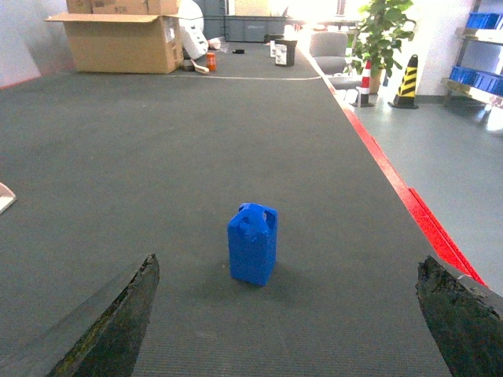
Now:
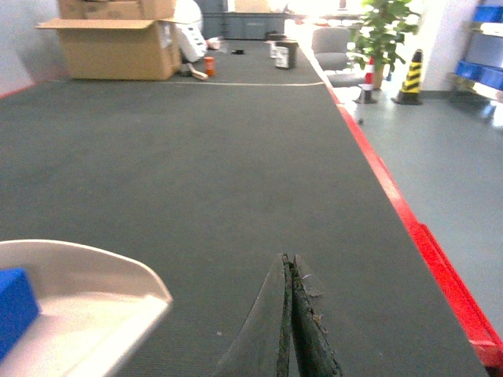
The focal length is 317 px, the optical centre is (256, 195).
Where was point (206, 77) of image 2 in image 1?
[208, 71]
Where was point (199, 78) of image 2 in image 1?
[201, 72]
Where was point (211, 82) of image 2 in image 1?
[213, 75]
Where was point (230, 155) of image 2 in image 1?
[232, 134]
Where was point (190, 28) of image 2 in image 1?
[192, 27]
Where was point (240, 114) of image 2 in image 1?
[240, 102]
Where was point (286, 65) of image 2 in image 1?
[285, 62]
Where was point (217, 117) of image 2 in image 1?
[219, 104]
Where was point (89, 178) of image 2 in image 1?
[99, 150]
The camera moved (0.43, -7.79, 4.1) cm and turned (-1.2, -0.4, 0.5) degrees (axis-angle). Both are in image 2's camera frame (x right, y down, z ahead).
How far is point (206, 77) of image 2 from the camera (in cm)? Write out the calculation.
Same point in image 1: (208, 71)
Lens distortion: small
Without the rotation = (208, 71) rotated by (1.2, 0.4, -0.5) degrees = (209, 64)
Disparity in y = 64 − 77 = -13 px
Pixels from centre = 64 − 195 = -131 px
Depth = (focal length × move down − pixels from centre × move ahead) / disparity = (317 × (-7.79) − (-131) × 4.1) / (-13) = (-2469.43 − (-537.1)) / (-13) = -1932.33 / (-13) = 148.6 cm
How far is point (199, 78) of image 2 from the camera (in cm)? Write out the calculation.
Same point in image 1: (201, 72)
Lens distortion: small
Without the rotation = (201, 72) rotated by (1.2, 0.4, -0.5) degrees = (202, 65)
Disparity in y = 65 − 78 = -13 px
Pixels from centre = 65 − 195 = -130 px
Depth = (focal length × move down − pixels from centre × move ahead) / disparity = (317 × (-7.79) − (-130) × 4.1) / (-13) = (-2469.43 − (-533)) / (-13) = -1936.43 / (-13) = 149.0 cm
